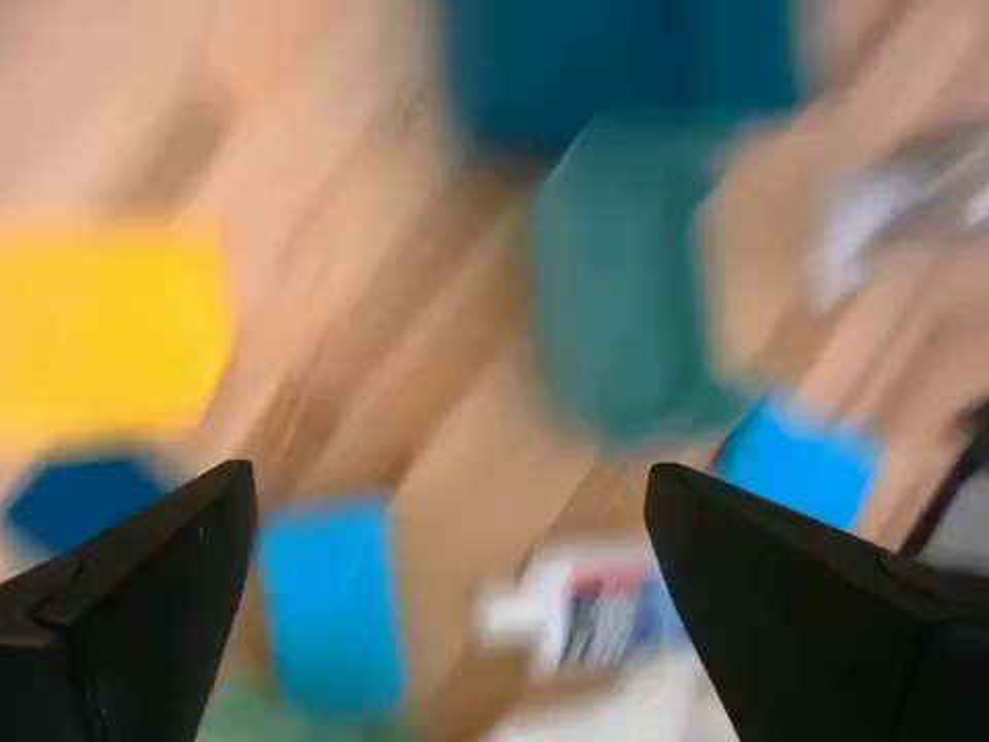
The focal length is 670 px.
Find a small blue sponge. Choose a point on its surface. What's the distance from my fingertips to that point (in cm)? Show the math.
Where the fingertips would meet: pixel (461, 494), depth: about 11.0 cm
Small blue sponge: pixel (328, 576), depth: about 32.9 cm
Ahead = object depth - fingertip depth = 32.9 - 11.0 = 21.9 cm
Right of the fingertips: about -4.5 cm
Down from the fingertips: about 7.9 cm
Distance = sqrt(ahead^2 + right^2 + down^2) = sqrt(21.9^2 + (-4.5)^2 + 7.9^2) = 23.7 cm
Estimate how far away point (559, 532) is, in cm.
37.7
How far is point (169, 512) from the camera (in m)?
0.083
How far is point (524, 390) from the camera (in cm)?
36.7
